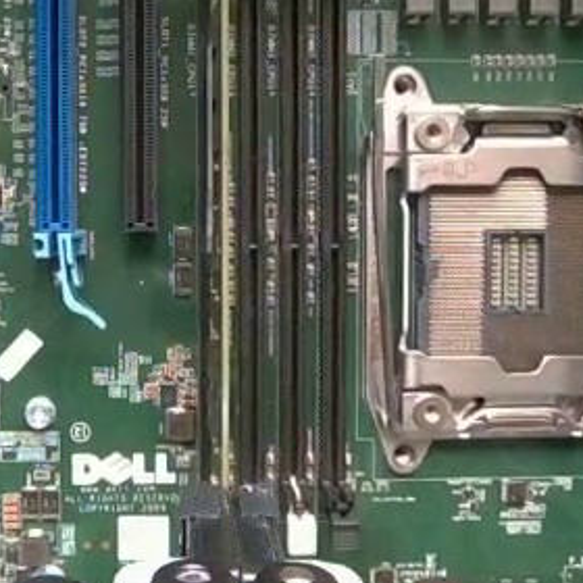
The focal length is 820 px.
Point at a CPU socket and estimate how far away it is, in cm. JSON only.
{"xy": [509, 215], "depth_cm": 20.6}
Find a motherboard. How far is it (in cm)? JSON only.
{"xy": [213, 138], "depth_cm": 20.5}
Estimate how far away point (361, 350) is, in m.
0.21
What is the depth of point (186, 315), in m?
0.21
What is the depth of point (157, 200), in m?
0.20
